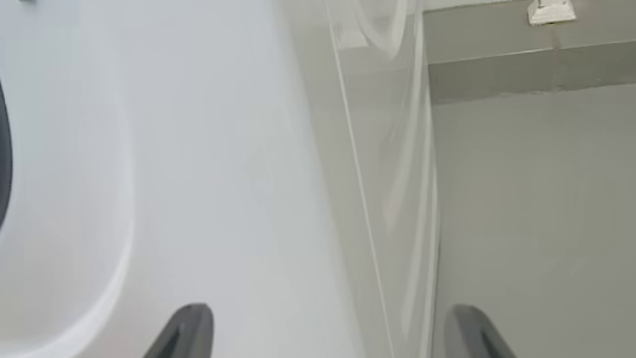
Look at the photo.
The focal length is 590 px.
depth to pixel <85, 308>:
293 mm
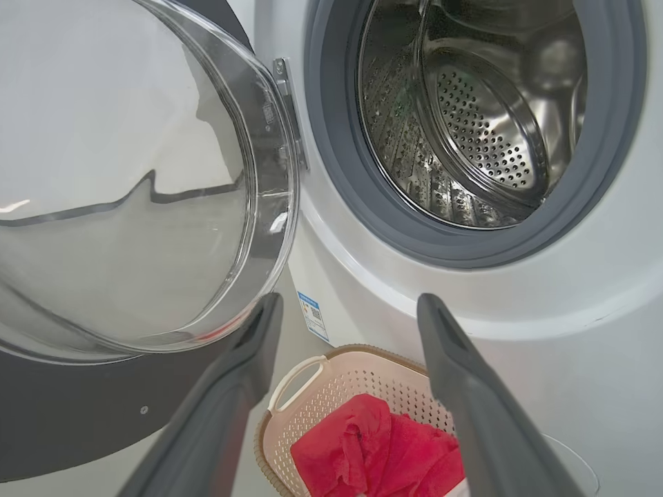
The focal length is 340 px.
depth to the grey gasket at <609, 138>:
205 mm
